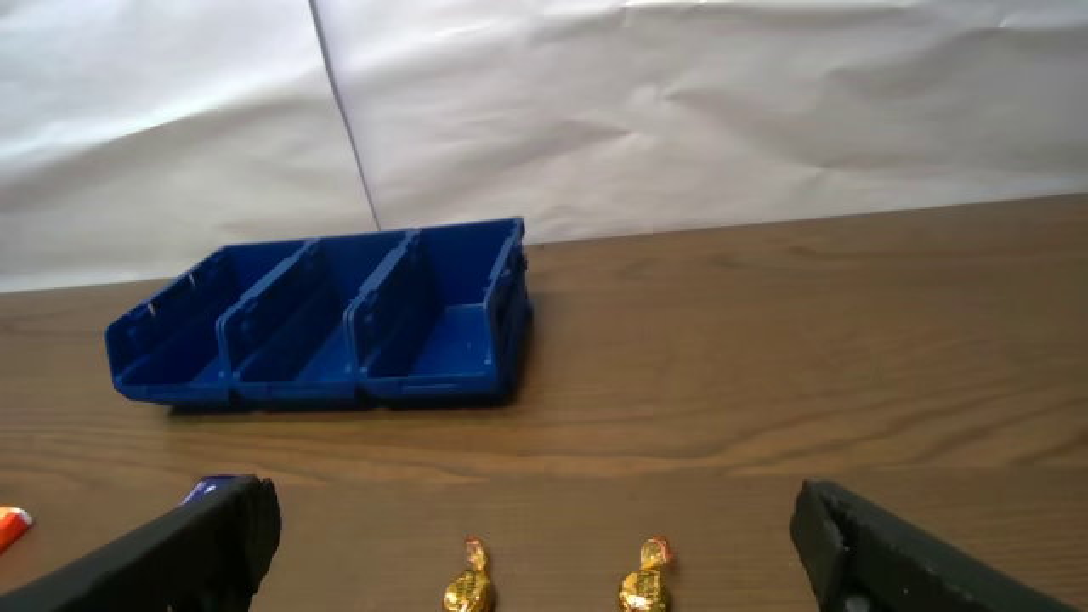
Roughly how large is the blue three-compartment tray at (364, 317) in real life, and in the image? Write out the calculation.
True size: about 32.1 cm
Edges: (108, 346), (531, 306)
Size in the image = sqrt((531 - 108)^2 + (346 - 306)^2) = 425 px
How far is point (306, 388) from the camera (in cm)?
39.2
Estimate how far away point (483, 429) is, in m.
0.373
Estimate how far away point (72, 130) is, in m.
0.616
